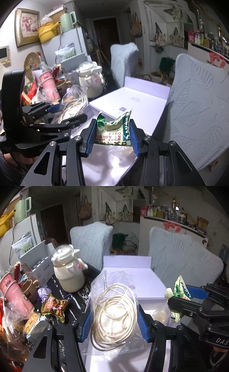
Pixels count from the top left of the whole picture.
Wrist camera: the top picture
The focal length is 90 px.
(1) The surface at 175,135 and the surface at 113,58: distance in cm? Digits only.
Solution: 69.6
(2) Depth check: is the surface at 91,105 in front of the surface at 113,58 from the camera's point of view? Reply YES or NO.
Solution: YES
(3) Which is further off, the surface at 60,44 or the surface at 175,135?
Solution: surface at 60,44
